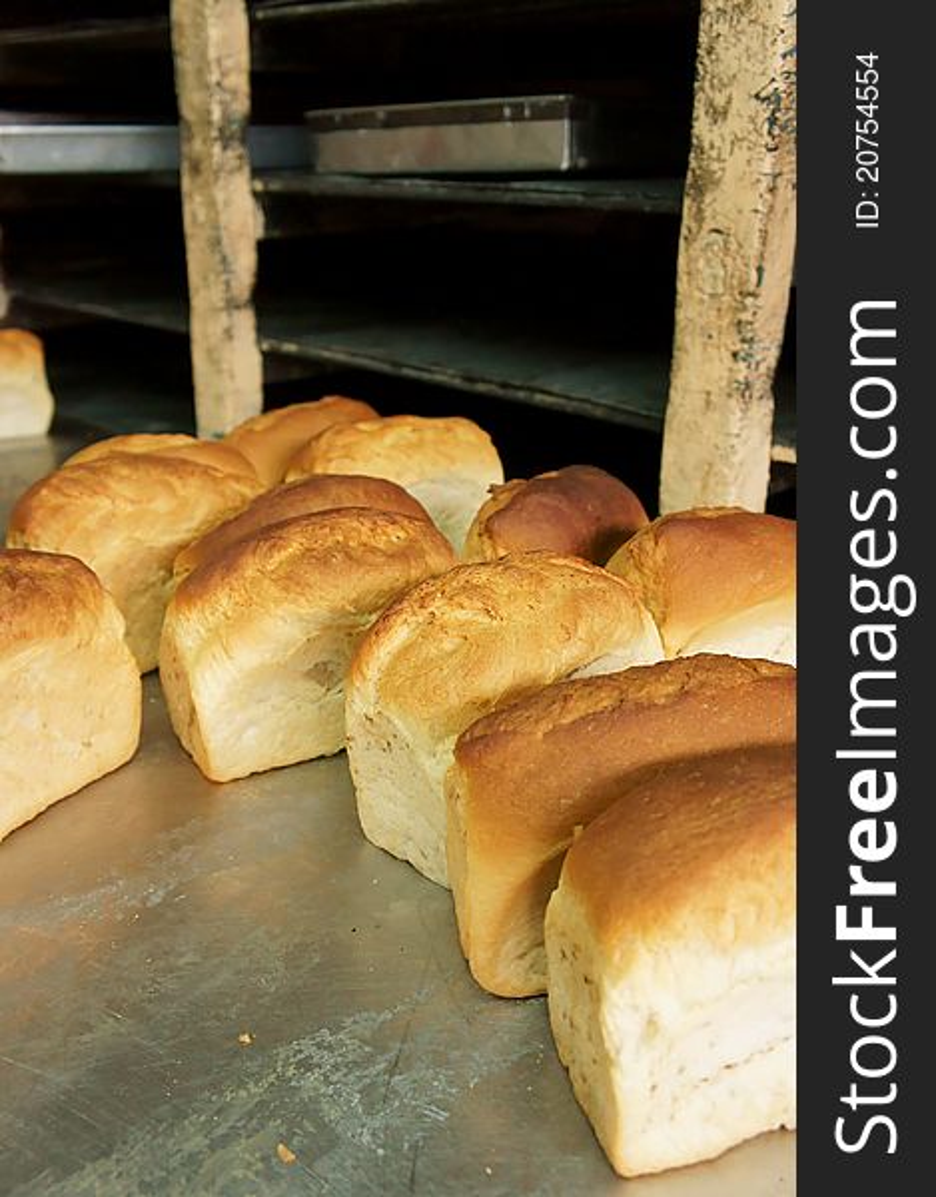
How wide do my fingers need to spread to hold the baked bread loaf near (683, 962)? Tell me briefly.

Close to 3.7 in.

From where this photo was taken, how far away is the baked bread loaf near (683, 962)? Answer in a sentence.

That's 27.8 in.

Distance of the metal shelf near (420, 348) from the lens? Tell me briefly.

Around 55.0 in.

